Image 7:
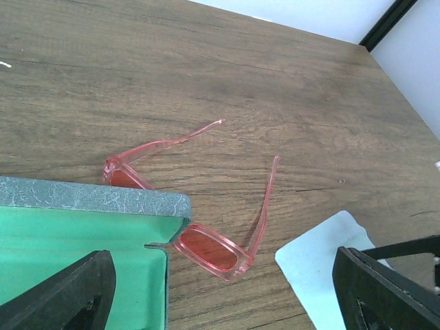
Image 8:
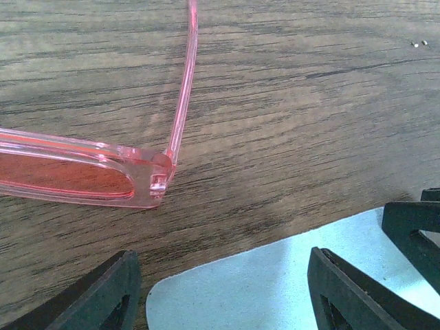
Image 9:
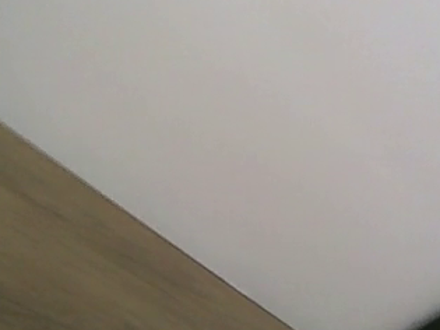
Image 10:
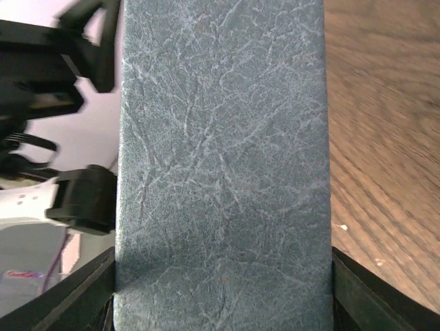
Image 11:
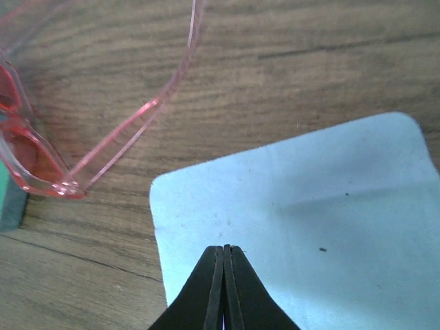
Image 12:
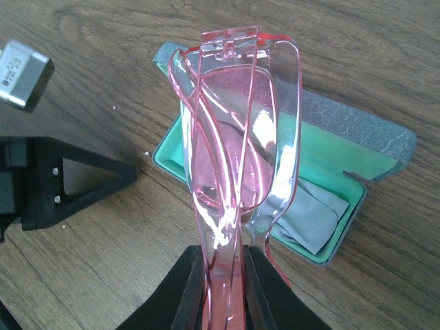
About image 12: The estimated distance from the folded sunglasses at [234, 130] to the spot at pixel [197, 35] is 8.9 inches.
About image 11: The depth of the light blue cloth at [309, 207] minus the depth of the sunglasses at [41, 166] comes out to -3.0 inches.
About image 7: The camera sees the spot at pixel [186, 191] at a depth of 10.6 inches.
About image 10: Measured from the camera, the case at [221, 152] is 3.2 inches away.
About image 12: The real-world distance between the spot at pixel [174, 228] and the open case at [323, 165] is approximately 5.2 inches.
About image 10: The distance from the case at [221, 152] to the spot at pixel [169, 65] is 1.3 inches.
